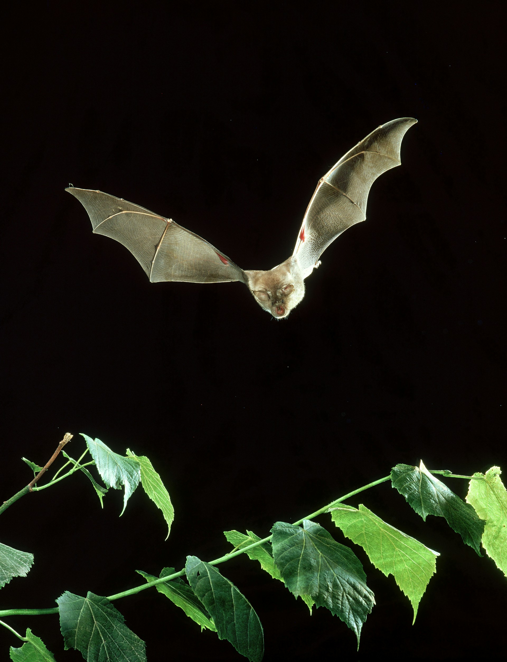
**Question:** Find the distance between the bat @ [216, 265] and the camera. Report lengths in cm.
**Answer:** approx. 50.9 cm

